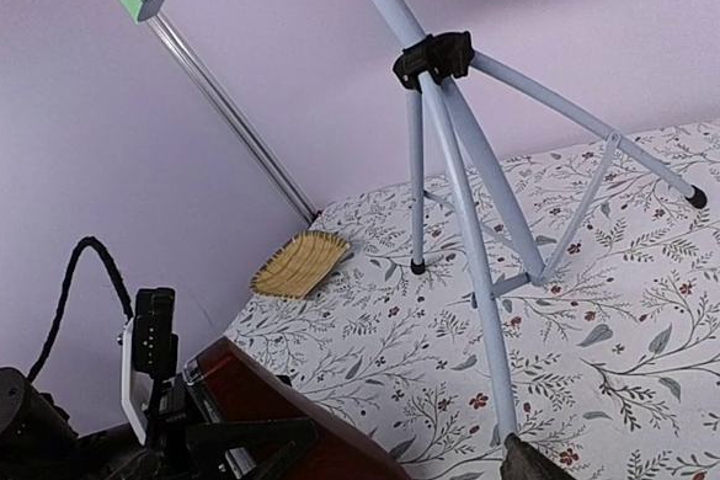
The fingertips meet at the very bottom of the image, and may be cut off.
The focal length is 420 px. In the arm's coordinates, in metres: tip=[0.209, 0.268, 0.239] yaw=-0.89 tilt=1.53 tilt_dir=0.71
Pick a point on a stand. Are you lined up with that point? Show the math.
Stand: at (426, 68)
Going straight down, the gripper lands: below the image
Offset right in the image ≈ 0.102 m
Offset up in the image ≈ 0.224 m
Image right, in the arm's axes = (cos(yaw), sin(yaw)) = (cos(-0.89), sin(-0.89)) = (0.629, -0.777)
Image up, in the arm's axes = (-sin(yaw), cos(yaw)) = (0.777, 0.629)
Move = offset right · image right + offset up · image up = 0.102 · (0.629, -0.777) + 0.224 · (0.777, 0.629) = (0.238, 0.062) m
Goal = tip + move = (0.209, 0.268) + (0.238, 0.062) = (0.447, 0.330) m
Length of the move = √(0.238² + 0.062²) = 0.246 m
Lined up (within 0.02 m)? 0.246 ≥ 0.02, so no
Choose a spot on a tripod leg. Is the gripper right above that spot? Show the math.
Tripod leg: at (415, 191)
Going straight down, the gripper lands: below the image
Offset right in the image ≈ 0.046 m
Offset up in the image ≈ 0.337 m
Image right, in the arm's axes = (cos(yaw), sin(yaw)) = (cos(-0.89), sin(-0.89)) = (0.629, -0.777)
Image up, in the arm's axes = (-sin(yaw), cos(yaw)) = (0.777, 0.629)
Move = offset right · image right + offset up · image up = 0.046 · (0.629, -0.777) + 0.337 · (0.777, 0.629) = (0.291, 0.176) m
Goal = tip + move = (0.209, 0.268) + (0.291, 0.176) = (0.500, 0.444) m
Length of the move = √(0.291² + 0.176²) = 0.340 m
Lined up (within 0.02 m)? 0.340 ≥ 0.02, so no
